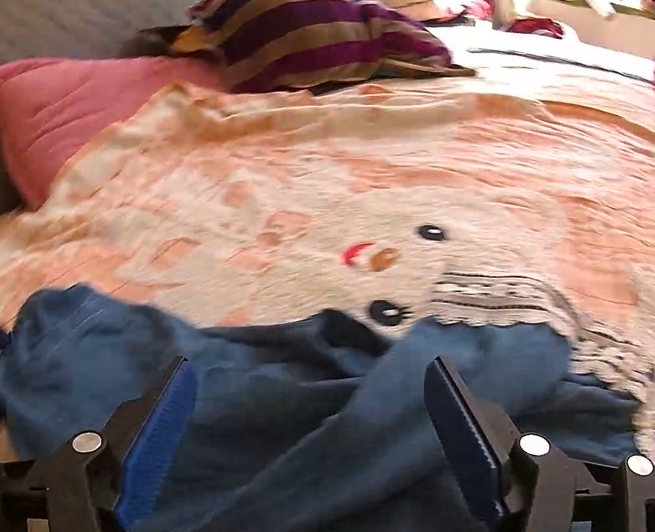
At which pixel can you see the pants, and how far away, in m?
(307, 475), 0.186 m

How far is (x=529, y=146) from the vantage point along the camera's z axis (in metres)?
0.505

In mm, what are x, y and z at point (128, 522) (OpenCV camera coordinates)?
(-38, 50, 59)

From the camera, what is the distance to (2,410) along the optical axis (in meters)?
0.201

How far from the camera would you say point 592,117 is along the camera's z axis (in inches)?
22.01

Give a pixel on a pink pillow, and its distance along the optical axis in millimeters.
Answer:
(74, 112), 549 millimeters

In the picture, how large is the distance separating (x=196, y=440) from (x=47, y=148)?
1.881 ft

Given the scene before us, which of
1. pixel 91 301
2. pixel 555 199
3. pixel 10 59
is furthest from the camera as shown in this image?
pixel 10 59

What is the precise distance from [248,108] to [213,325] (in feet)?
1.557

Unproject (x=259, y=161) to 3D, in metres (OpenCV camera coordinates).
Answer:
(-0.096, -0.149, 0.553)

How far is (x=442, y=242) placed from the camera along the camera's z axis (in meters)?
0.359

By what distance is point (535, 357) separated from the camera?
211 millimetres

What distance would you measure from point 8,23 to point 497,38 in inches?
58.73

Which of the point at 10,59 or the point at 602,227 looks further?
the point at 10,59

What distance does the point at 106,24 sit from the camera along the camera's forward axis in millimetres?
690

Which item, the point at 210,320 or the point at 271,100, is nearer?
the point at 210,320

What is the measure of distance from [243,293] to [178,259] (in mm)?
102

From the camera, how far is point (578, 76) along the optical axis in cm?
82.1

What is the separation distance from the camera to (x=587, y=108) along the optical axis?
22.49 inches
